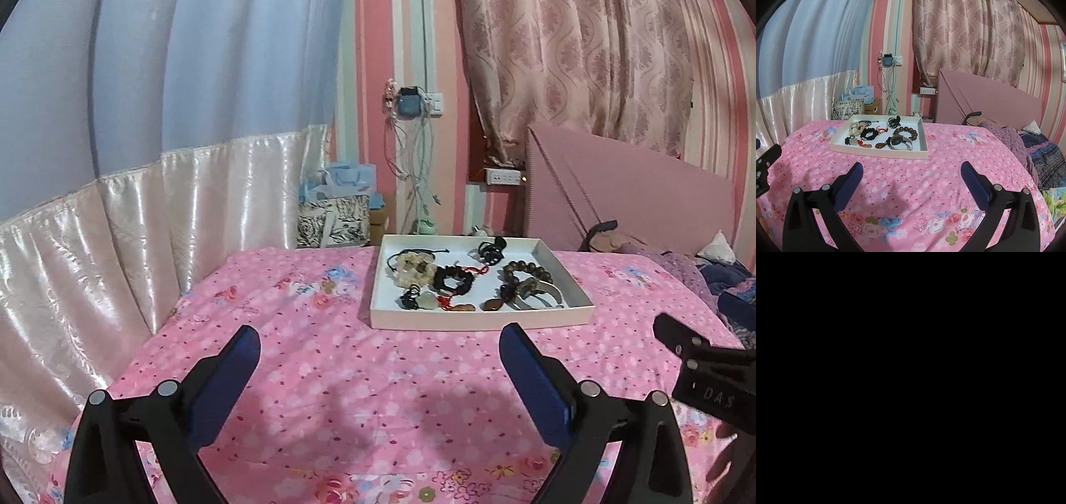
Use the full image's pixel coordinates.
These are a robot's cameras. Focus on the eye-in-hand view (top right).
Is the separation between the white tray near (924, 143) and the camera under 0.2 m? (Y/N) N.
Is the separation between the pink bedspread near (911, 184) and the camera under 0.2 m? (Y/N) N.
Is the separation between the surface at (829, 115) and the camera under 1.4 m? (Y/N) Y.
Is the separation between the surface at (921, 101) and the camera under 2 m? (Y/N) Y.
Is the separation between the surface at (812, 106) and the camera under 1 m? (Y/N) Y.
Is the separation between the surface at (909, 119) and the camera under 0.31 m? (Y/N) N.
